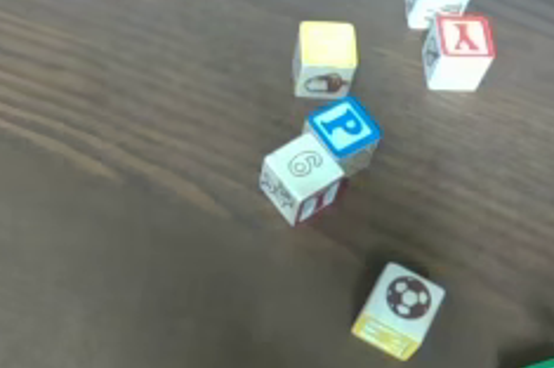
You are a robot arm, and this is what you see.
If the pale block at (x=302, y=175) had been mistakenly moved to exactly where the plain-sided block at (x=401, y=307) is, which way would it need to go back in the image, right or left?
Left.
Which direction, left or right from the camera's perspective, does the pale block at (x=302, y=175) travel if someone pushes it directly toward the plain-sided block at (x=401, y=307)?
Right.
